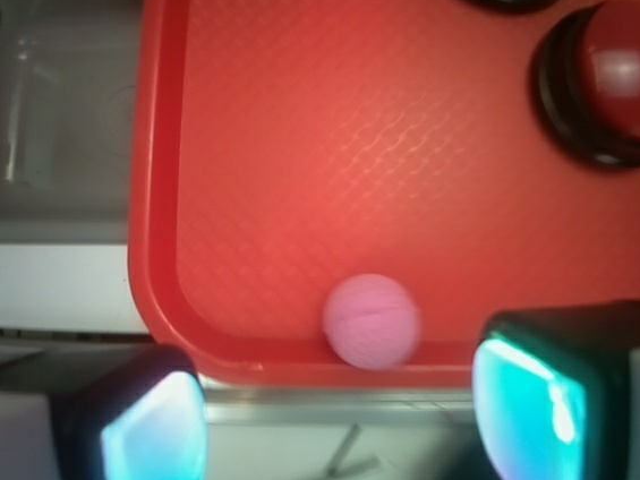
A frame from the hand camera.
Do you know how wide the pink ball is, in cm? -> ~4.3 centimetres.
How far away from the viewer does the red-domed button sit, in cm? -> ~16.8 centimetres.
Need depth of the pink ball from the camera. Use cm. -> ~15.5 centimetres.
